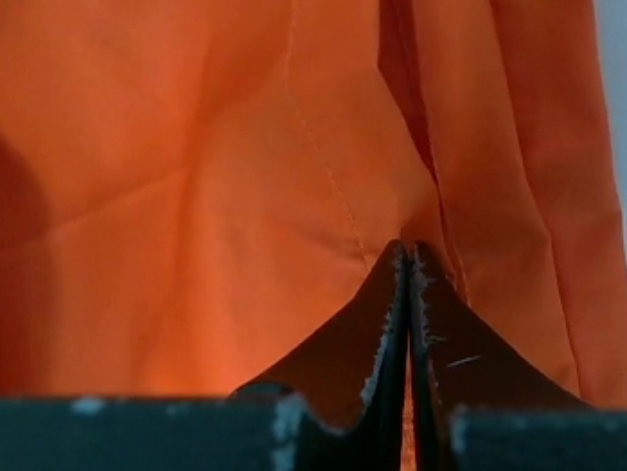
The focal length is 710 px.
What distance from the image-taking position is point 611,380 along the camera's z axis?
155 millimetres

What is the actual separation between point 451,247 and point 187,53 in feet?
0.278

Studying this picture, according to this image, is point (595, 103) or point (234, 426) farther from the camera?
point (595, 103)

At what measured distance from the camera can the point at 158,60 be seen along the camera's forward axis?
182 millimetres

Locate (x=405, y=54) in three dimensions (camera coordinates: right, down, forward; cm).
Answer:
(2.1, -4.2, 15.1)

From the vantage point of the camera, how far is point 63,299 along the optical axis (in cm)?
20.0

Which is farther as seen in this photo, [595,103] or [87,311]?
[87,311]

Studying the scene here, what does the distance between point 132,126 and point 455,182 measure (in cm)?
9.0

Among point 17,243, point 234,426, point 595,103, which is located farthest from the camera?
point 17,243

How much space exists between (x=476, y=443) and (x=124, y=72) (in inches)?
6.65

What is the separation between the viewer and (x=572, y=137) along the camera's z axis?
148 mm

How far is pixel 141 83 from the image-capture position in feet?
0.605

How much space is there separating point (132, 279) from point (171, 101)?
0.170ft

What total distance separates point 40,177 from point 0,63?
0.031 m

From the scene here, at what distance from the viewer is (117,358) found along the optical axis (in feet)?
0.656

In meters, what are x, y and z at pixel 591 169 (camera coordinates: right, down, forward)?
(0.063, -0.016, 0.147)

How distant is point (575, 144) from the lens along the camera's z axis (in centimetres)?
14.8

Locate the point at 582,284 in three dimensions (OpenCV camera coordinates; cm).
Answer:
(6.3, 1.1, 15.4)

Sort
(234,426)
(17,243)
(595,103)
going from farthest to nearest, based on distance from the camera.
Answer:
1. (17,243)
2. (595,103)
3. (234,426)

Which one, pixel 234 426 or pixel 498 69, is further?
pixel 498 69

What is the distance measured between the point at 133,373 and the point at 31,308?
0.034m

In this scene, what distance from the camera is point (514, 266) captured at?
5.93 inches

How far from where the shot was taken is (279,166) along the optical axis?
16.6 centimetres
